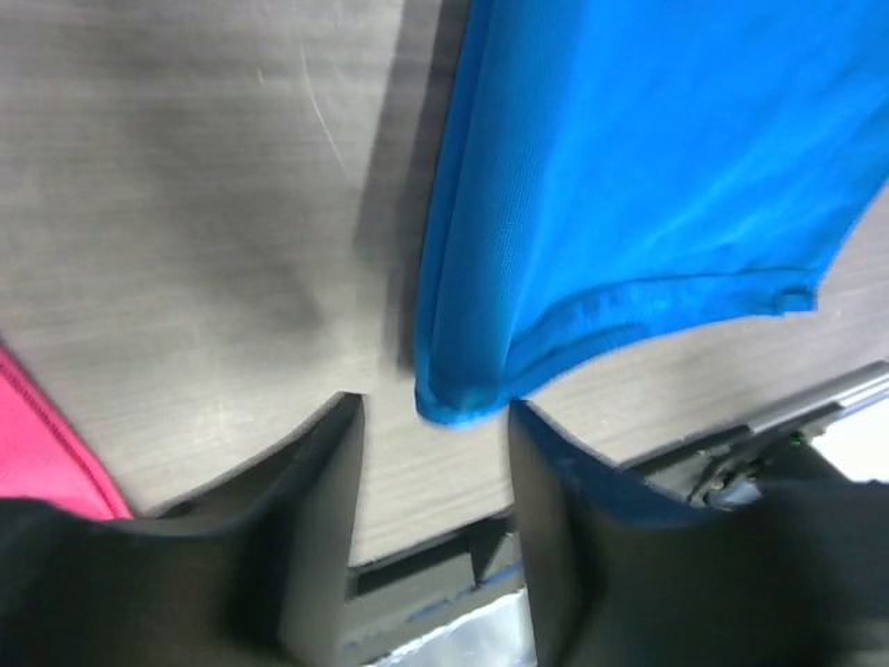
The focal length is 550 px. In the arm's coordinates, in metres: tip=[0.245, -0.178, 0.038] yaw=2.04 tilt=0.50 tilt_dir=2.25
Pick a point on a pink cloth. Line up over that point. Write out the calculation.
Pink cloth: at (47, 464)
Where the gripper would land: (392, 341)
Offset right in the picture ≈ -0.091 m
Offset up in the picture ≈ 0.006 m, ignoring height (the point only appears below the landing spot because of the viewpoint)
Picture right, in the arm's axes = (cos(yaw), sin(yaw)) = (cos(2.04), sin(2.04)) = (-0.452, 0.892)
Picture up, in the arm's axes = (-sin(yaw), cos(yaw)) = (-0.892, -0.452)
Move = offset right × picture right + offset up × picture up = -0.091 × (-0.452, 0.892) + 0.006 × (-0.892, -0.452) = (0.036, -0.084) m
Target = tip + move = (0.245, -0.178) + (0.036, -0.084) = (0.281, -0.262) m
Length of the move = √(0.036² + (-0.084)²) = 0.091 m
Lined up already (within 0.02 m)? 0.091 ≥ 0.02, so no
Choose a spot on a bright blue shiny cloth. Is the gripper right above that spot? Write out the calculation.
Bright blue shiny cloth: at (661, 167)
Where the gripper would land: (392, 341)
Offset right in the picture ≈ 0.092 m
Offset up in the picture ≈ 0.038 m
Picture right, in the arm's axes = (cos(yaw), sin(yaw)) = (cos(2.04), sin(2.04)) = (-0.452, 0.892)
Picture up, in the arm's axes = (-sin(yaw), cos(yaw)) = (-0.892, -0.452)
Move = offset right × picture right + offset up × picture up = 0.092 × (-0.452, 0.892) + 0.038 × (-0.892, -0.452) = (-0.075, 0.065) m
Target = tip + move = (0.245, -0.178) + (-0.075, 0.065) = (0.170, -0.113) m
Length of the move = √((-0.075)² + 0.065²) = 0.099 m
Lined up (within 0.02 m)? 0.099 ≥ 0.02, so no
